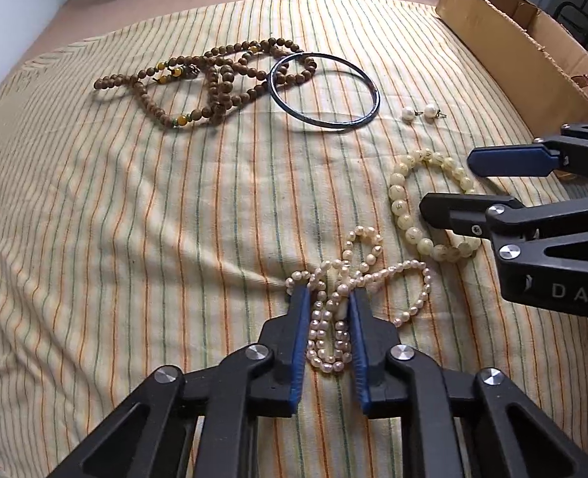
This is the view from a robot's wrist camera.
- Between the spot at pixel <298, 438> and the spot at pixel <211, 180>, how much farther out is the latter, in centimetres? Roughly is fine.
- 4 cm
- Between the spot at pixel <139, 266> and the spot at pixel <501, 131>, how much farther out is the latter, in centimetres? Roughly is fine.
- 4 cm
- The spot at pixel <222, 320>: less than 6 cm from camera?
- no
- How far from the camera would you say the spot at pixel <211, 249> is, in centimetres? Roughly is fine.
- 13 cm
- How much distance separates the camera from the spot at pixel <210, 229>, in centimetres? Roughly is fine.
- 13 cm
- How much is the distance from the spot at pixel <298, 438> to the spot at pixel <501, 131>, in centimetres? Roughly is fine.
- 22 cm
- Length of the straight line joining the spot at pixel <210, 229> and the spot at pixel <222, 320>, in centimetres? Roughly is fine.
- 4 cm
